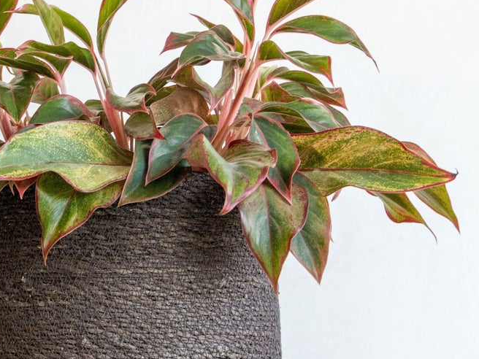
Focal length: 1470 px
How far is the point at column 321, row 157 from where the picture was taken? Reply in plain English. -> Roughly 1.097 meters from the viewpoint.
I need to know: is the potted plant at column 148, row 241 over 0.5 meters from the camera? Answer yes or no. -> yes
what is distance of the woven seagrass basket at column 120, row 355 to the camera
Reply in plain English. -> The woven seagrass basket at column 120, row 355 sits about 1.110 meters away.
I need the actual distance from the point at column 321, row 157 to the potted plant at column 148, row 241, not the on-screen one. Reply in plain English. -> Straight line: 0.145 meters.
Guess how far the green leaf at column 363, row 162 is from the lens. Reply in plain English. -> It's about 1.082 meters away.
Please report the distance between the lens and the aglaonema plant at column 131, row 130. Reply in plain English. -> The camera is 1.097 meters from the aglaonema plant at column 131, row 130.
